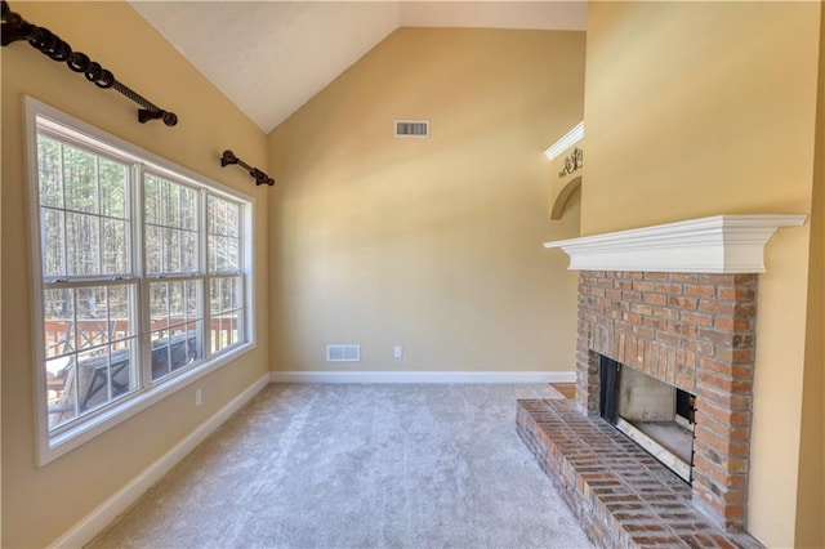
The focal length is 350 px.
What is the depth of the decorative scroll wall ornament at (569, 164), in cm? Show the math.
Edges: (583, 151), (558, 177)
Physical size ≈ 37.0 cm
Size in the image = sqrt((583 - 558)^2 + (177 - 151)^2) = 36 px
Depth = focal length * physical size / size in the image = 350 * 37.0 / 36 = 359.7 cm
